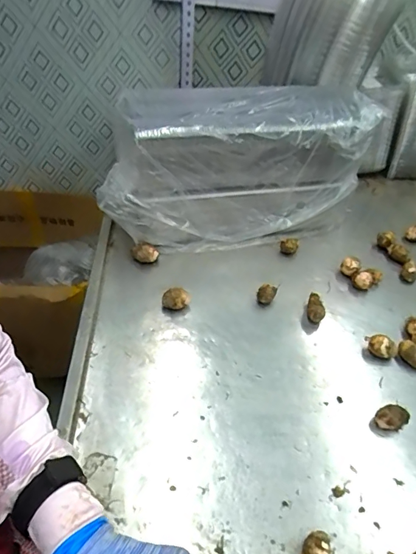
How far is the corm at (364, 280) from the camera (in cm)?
85.2
